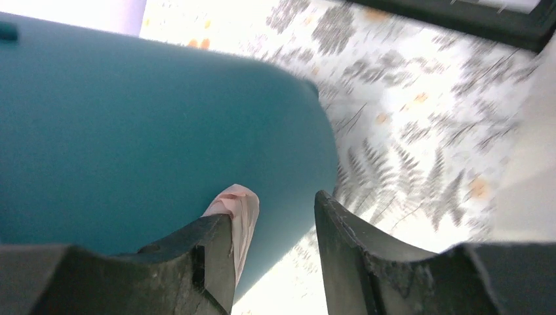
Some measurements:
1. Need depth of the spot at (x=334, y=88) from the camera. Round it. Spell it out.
Thirty-four centimetres
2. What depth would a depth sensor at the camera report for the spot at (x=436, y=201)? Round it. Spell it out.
Twenty-six centimetres
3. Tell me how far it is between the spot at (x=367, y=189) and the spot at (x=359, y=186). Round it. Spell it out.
One centimetre
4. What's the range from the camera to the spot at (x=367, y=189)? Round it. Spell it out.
Thirty centimetres
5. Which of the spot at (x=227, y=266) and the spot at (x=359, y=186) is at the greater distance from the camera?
The spot at (x=359, y=186)
